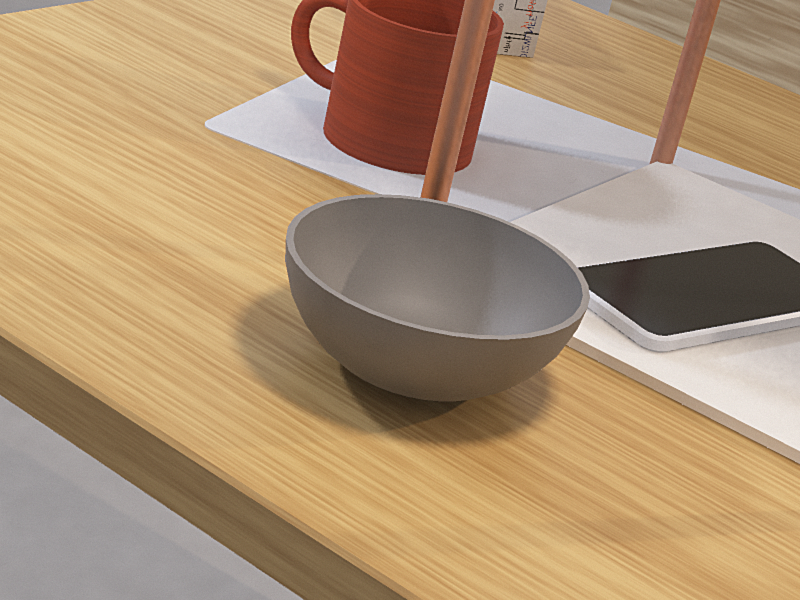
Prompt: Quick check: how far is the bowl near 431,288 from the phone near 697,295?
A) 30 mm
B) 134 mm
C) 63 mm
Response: B

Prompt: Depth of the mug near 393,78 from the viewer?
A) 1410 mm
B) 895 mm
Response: B

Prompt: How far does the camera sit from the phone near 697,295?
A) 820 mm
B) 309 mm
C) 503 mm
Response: A

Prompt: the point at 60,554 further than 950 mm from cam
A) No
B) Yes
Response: B

